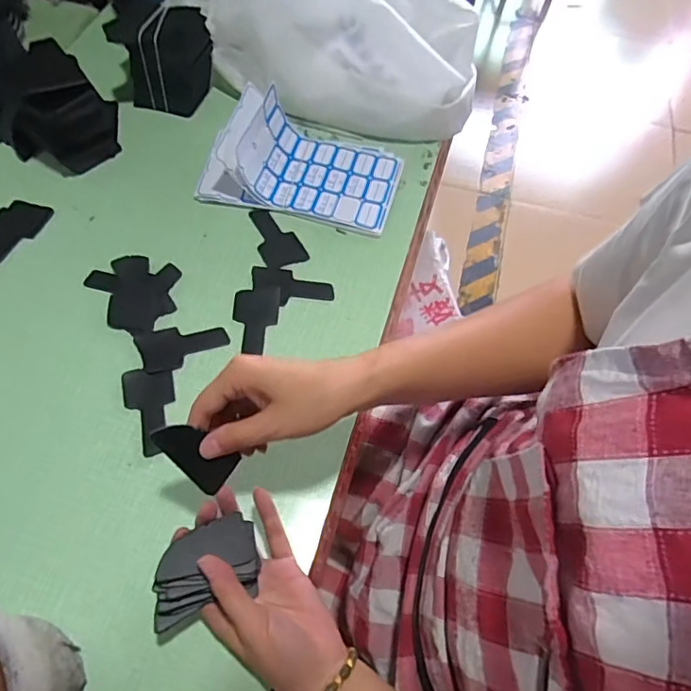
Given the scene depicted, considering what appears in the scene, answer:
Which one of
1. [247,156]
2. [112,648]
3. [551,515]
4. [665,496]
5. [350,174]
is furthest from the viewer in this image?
[350,174]

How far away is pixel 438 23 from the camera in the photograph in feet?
2.144

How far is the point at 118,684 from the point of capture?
361mm

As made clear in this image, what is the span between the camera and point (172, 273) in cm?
53.6

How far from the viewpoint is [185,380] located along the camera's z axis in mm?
484

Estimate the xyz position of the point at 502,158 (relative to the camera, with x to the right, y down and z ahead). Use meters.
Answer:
(0.509, -0.612, 1.798)

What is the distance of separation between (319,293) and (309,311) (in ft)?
0.083

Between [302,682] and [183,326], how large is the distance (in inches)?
12.64

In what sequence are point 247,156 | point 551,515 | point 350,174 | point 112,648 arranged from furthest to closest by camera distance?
point 350,174
point 247,156
point 112,648
point 551,515

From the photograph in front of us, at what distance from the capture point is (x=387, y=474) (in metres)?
0.500

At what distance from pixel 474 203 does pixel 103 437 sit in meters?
1.464

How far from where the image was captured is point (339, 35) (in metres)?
0.598

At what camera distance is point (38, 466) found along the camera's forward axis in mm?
429

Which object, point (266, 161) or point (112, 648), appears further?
point (266, 161)

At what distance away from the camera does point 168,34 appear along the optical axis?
0.580 m

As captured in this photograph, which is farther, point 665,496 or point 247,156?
point 247,156

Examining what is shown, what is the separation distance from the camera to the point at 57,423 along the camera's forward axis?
1.475ft

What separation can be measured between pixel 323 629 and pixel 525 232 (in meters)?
1.486

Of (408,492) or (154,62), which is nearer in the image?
(408,492)

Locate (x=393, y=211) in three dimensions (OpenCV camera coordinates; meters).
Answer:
(0.052, -0.150, 0.606)

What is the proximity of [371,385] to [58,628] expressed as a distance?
0.292 meters

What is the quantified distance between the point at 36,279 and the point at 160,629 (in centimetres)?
36.1

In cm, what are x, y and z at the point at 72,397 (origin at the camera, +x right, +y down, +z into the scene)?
(-24.8, 4.7, 46.4)
